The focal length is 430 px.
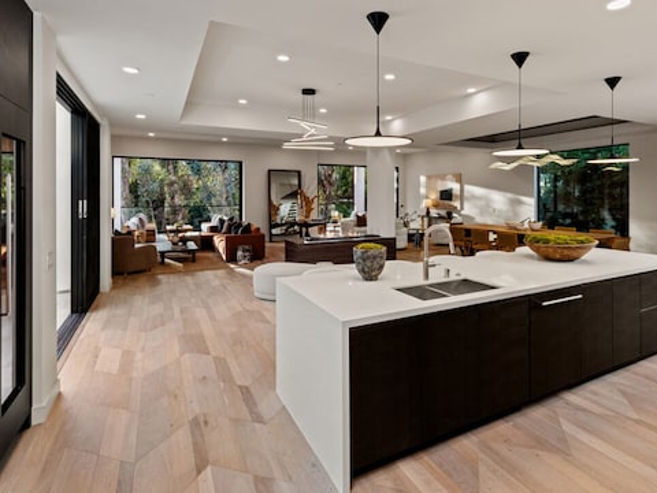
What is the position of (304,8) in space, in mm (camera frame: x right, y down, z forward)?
(-148, -1536, 2831)

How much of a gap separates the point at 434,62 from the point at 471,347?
2.79 m

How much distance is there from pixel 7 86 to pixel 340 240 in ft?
19.0

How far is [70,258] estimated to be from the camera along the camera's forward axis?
208 inches

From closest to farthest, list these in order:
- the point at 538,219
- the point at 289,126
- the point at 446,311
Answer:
the point at 446,311
the point at 289,126
the point at 538,219

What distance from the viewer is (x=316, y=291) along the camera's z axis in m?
2.49

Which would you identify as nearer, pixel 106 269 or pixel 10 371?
pixel 10 371

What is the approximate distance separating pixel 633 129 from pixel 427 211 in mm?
5441

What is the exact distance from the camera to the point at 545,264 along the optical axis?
330 cm

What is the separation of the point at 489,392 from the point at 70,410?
2596 millimetres

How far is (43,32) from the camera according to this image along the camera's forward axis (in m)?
2.89

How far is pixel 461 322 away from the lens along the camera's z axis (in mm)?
2243

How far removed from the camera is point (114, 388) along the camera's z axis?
3207 mm

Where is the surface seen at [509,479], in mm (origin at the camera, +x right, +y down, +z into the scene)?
(859, 1103, 1996)

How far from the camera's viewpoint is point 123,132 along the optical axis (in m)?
8.80

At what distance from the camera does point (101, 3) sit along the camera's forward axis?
2752 mm

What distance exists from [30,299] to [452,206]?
34.9 ft

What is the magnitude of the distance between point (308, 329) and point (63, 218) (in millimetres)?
4690

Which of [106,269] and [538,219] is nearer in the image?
[106,269]

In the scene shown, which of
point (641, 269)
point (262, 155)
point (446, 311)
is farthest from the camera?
point (262, 155)

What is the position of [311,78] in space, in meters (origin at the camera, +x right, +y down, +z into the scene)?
(-0.20, -2.13, 5.55)

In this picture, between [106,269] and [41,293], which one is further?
[106,269]

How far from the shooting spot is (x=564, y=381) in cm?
272
